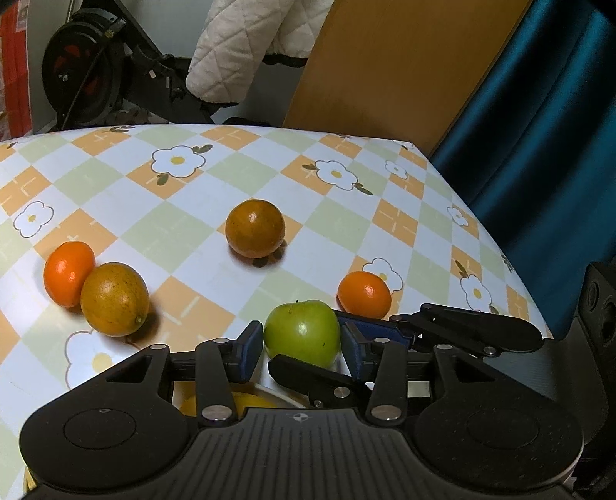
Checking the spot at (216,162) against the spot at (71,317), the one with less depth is the spot at (71,317).
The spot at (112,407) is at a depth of 5.4cm.
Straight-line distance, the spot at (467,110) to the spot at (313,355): 56.6cm.
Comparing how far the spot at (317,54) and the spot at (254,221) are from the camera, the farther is the spot at (317,54).
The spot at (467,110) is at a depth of 44.7cm.
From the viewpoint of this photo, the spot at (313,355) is 14.3cm away.
